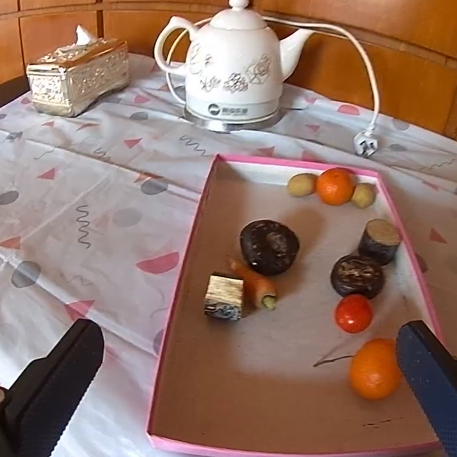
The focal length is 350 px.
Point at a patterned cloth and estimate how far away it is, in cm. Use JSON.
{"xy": [15, 224], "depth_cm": 30.9}
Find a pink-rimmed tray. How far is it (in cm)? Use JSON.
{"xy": [259, 386], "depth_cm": 21.1}
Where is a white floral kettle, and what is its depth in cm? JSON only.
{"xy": [237, 67], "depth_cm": 44.3}
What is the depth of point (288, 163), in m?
0.383
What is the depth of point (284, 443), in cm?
18.1
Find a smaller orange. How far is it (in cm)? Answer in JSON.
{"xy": [336, 185], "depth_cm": 35.3}
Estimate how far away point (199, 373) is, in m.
0.214
